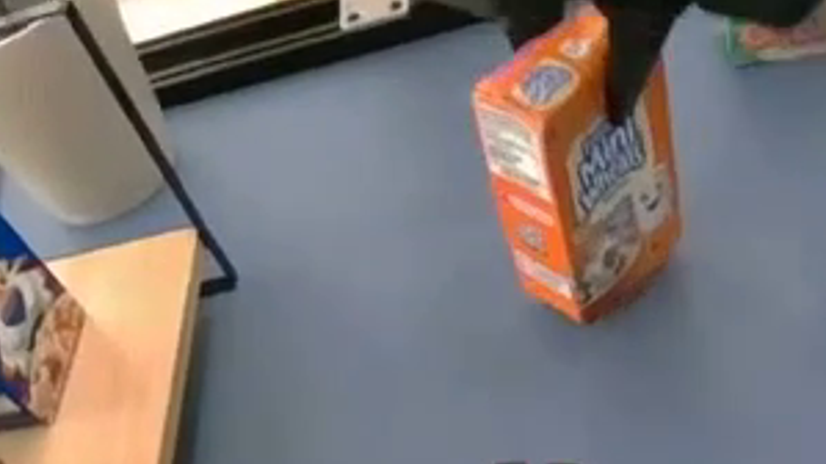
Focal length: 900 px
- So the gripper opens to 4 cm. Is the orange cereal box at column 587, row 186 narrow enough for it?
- no
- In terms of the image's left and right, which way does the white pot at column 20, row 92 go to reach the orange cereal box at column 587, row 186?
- right
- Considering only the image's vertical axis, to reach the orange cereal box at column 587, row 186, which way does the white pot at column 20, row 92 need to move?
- down
